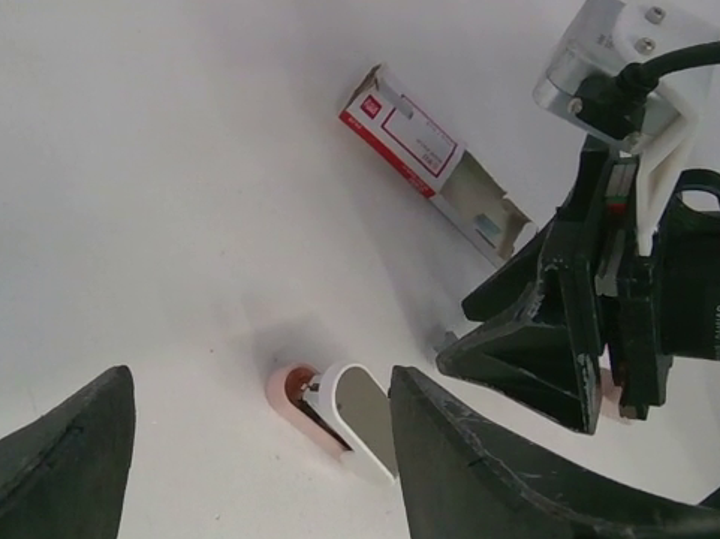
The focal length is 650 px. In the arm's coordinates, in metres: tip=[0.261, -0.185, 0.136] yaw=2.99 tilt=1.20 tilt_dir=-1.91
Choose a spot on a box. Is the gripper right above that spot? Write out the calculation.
Box: at (427, 153)
Spot straight below the gripper: (125, 428)
Error right in the image: about 0.150 m
Error up in the image: about 0.150 m
Image right, in the arm's axes = (cos(yaw), sin(yaw)) = (cos(2.99), sin(2.99)) = (-0.989, 0.151)
Image up, in the arm's axes = (-sin(yaw), cos(yaw)) = (-0.151, -0.989)
Move = error right * image right + error up * image up = 0.150 * (-0.989, 0.151) + 0.150 * (-0.151, -0.989) = (-0.171, -0.126) m
New position = tip + move = (0.261, -0.185) + (-0.171, -0.126) = (0.090, -0.311) m
Distance to move = sqrt((-0.171)^2 + (-0.126)^2) = 0.212 m
Lined up (within 0.02 m)? 0.212 >= 0.02, so no
